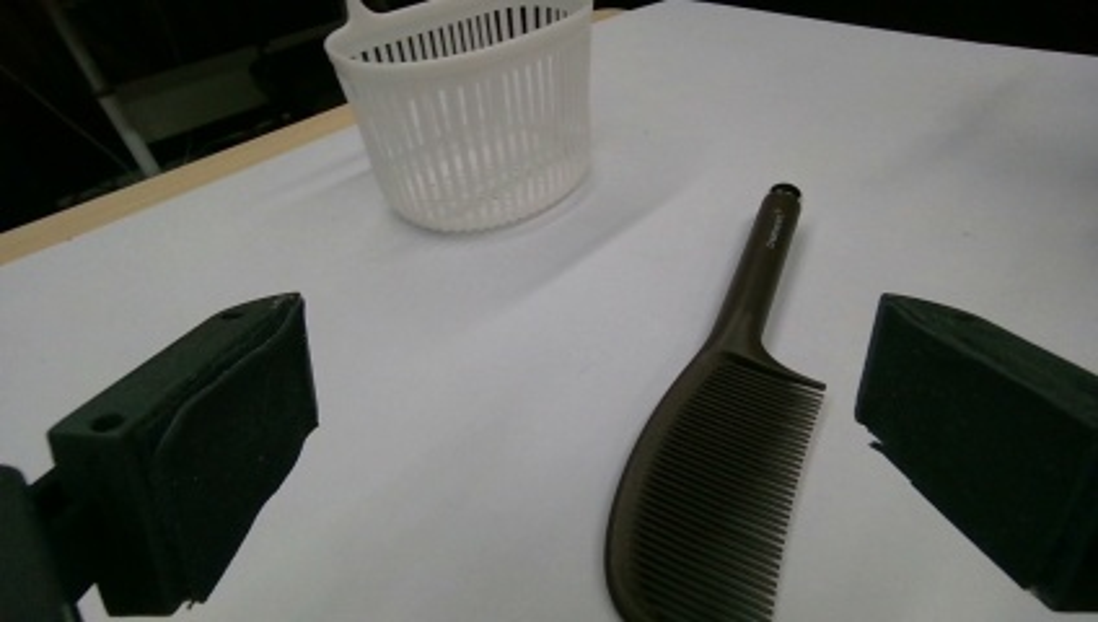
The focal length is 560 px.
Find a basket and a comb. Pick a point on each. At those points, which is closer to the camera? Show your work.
Basket: pixel (462, 71), depth ≈ 23.9 cm
Comb: pixel (710, 478), depth ≈ 17.9 cm
Depths: 17.9 < 23.9
Closer to the camera: comb
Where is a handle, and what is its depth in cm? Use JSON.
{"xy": [741, 320], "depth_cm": 22.1}
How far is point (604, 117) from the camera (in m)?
0.403
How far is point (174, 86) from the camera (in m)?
1.380
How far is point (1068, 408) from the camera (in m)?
0.060
